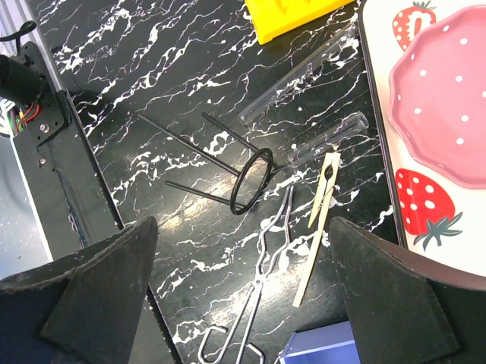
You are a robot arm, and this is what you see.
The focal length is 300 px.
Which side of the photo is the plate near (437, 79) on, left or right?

Right

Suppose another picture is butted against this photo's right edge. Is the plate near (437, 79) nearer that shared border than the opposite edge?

Yes

